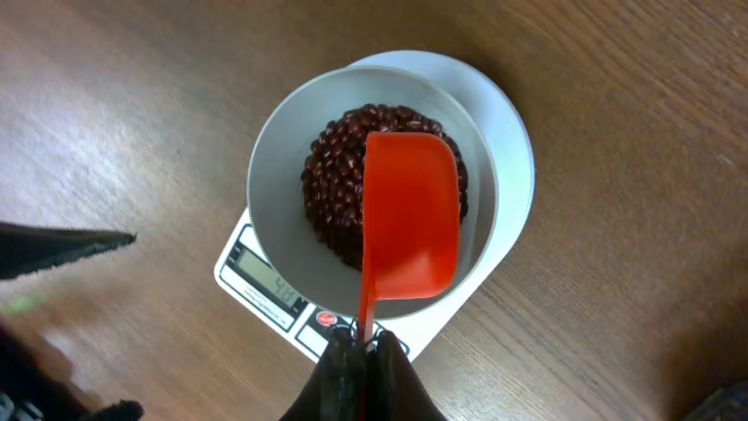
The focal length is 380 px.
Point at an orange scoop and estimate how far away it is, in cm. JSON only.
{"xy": [411, 200], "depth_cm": 11.2}
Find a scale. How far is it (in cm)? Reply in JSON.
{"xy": [302, 322], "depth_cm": 27.3}
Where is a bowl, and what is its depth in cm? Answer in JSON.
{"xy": [352, 87], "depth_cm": 18.7}
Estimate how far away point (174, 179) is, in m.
0.298
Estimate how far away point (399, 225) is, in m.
0.110
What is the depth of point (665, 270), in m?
0.232
